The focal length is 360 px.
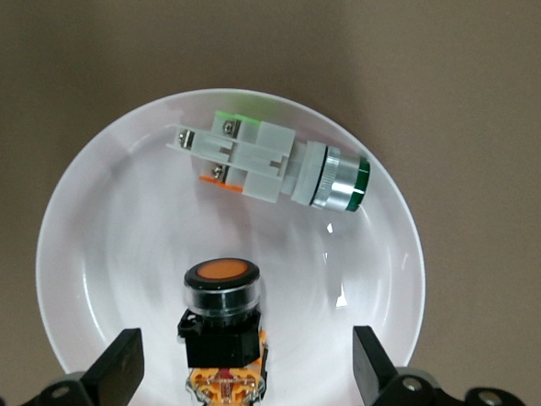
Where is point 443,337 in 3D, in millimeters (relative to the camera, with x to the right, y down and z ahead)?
(89, 69, 181)

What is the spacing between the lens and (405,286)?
16.8cm

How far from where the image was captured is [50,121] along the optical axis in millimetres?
180

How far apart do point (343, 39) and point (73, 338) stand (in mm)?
200

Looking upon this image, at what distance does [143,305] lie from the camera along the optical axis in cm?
18.8

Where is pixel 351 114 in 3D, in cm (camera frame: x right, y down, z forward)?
(3.9, -4.3, 17.0)

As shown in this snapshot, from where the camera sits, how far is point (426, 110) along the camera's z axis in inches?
6.60

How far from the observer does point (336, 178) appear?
0.469 ft

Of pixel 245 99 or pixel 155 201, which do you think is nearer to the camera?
pixel 245 99

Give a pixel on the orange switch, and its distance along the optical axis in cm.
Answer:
[222, 335], 15.6 cm

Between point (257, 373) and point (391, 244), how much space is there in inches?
3.40

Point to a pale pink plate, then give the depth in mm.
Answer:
(86, 184), 172 mm

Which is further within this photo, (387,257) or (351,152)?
(387,257)

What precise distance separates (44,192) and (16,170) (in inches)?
0.73

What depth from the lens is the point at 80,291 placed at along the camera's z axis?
0.18 metres

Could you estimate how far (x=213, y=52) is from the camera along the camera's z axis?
171 millimetres

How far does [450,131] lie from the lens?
0.552 feet

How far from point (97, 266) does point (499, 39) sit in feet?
0.74
